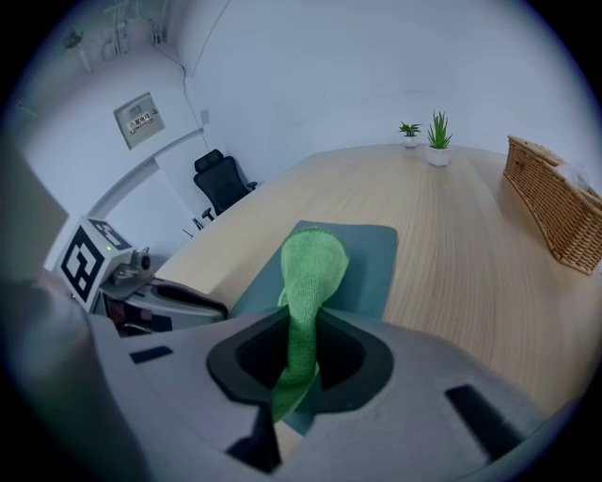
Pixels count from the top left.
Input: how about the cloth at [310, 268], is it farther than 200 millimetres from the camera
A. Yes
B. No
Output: B
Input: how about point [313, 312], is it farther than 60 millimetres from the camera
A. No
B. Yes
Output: B
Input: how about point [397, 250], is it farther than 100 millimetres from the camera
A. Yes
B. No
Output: A
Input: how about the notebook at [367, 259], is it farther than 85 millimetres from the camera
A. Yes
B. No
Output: A
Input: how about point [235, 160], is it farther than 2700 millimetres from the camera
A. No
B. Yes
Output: A
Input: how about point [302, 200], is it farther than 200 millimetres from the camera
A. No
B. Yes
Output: B
